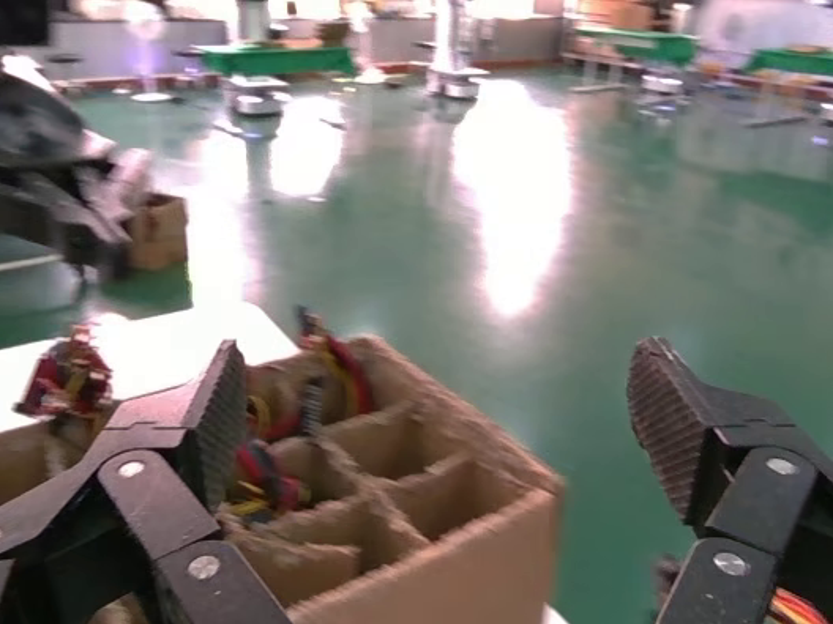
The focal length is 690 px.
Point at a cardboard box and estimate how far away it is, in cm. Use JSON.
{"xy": [160, 249], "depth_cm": 329.6}
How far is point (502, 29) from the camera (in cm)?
844.0
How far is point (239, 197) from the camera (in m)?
4.34
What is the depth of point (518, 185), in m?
4.79
